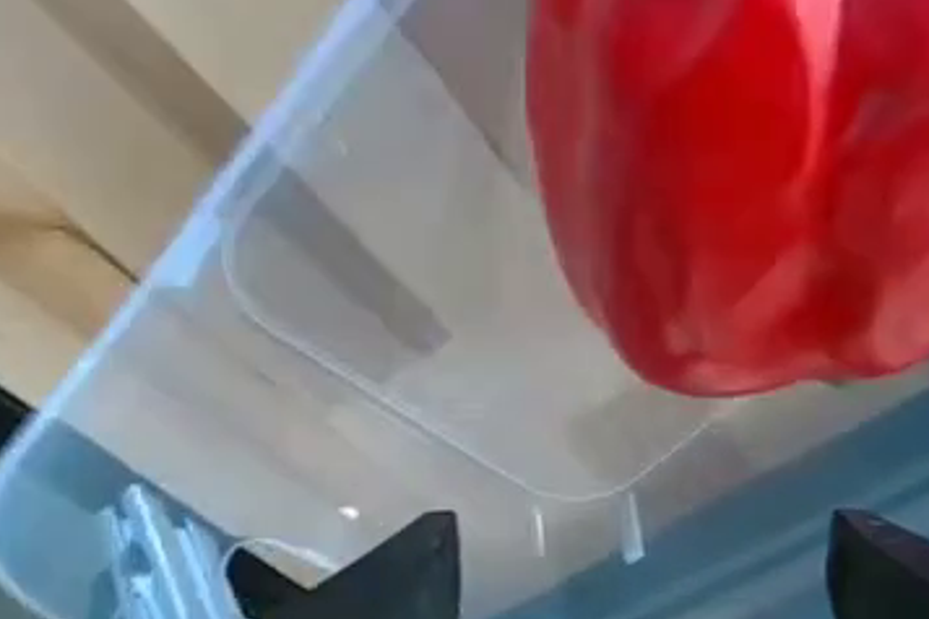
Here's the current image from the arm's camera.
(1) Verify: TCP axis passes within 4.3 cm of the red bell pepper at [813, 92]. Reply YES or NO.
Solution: NO
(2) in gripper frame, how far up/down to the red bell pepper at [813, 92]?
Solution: 5.5 cm up
